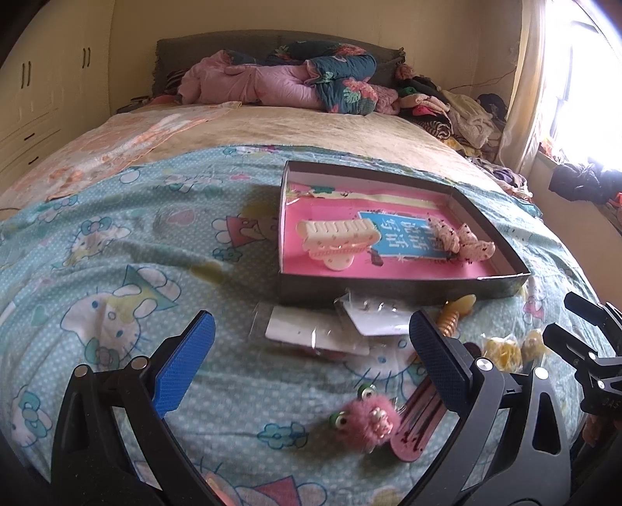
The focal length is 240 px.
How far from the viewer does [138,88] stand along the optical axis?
1497 millimetres

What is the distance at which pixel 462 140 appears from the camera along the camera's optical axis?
138.7 cm

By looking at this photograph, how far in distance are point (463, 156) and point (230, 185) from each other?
5.612 ft

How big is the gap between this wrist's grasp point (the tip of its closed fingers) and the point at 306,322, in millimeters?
36

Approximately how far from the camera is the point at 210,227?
248 mm

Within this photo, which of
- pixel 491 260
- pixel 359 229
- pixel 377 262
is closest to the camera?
pixel 359 229

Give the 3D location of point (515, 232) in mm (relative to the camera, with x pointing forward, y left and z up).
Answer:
(342, -403, 31)

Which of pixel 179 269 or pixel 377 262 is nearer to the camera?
pixel 179 269

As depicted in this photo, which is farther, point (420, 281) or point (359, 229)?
point (359, 229)

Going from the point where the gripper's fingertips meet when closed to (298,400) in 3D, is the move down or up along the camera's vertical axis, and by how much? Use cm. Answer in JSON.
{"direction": "down", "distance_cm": 6.1}

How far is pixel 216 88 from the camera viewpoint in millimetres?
1023

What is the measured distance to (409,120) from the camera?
1.479 metres

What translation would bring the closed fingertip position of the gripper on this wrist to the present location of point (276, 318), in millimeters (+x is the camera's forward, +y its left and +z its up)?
(31, 23, -15)

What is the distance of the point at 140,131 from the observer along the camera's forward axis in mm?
600

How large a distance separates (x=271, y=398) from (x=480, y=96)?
2484 mm

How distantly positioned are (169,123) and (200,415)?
87.9cm

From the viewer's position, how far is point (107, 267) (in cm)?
16.9

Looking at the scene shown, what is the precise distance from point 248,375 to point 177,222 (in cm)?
19.5

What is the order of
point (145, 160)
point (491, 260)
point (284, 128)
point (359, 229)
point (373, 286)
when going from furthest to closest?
1. point (284, 128)
2. point (145, 160)
3. point (491, 260)
4. point (359, 229)
5. point (373, 286)

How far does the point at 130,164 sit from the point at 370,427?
58.1 centimetres

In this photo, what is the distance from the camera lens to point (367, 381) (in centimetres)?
14.2

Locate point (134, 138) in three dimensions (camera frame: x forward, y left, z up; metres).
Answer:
(0.475, 0.482, 0.300)

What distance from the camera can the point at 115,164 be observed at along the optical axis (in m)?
0.384

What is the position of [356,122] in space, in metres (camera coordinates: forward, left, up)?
(0.905, -0.195, 0.531)

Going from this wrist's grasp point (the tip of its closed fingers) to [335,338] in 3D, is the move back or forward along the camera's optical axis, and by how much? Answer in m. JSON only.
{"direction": "forward", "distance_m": 0.019}

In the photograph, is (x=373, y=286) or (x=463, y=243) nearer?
(x=373, y=286)

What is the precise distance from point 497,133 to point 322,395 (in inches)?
83.11
